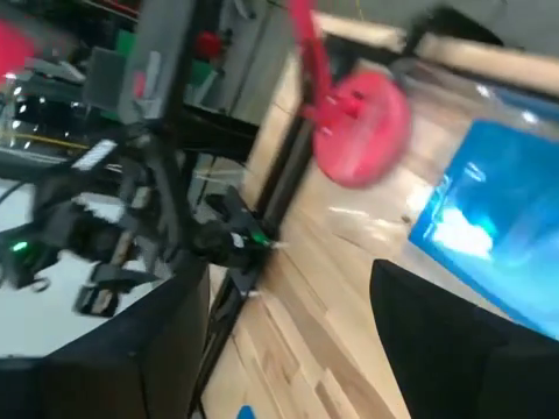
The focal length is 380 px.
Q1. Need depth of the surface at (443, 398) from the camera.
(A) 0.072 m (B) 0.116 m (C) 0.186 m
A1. A

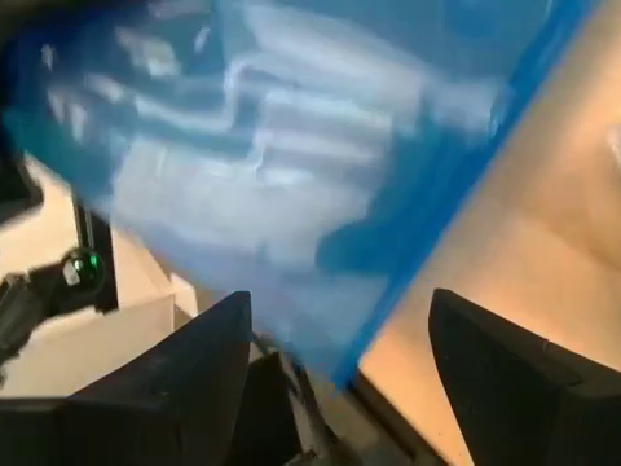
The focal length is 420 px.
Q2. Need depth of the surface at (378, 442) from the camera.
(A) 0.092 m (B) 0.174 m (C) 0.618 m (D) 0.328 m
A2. B

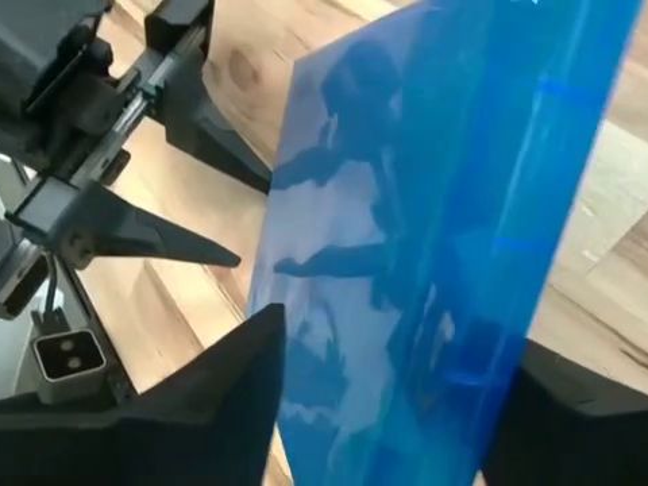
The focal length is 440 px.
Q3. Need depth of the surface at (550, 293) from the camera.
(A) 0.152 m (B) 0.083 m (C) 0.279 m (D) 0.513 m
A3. A

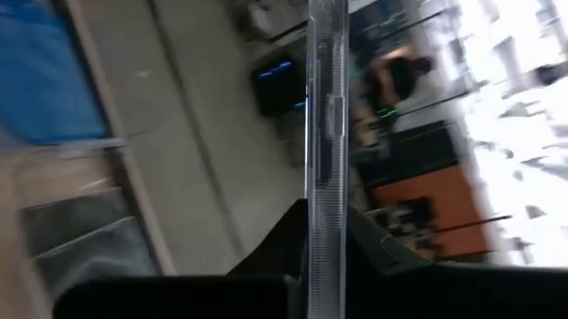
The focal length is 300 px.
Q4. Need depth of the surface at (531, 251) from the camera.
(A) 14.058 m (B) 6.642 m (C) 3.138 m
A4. C

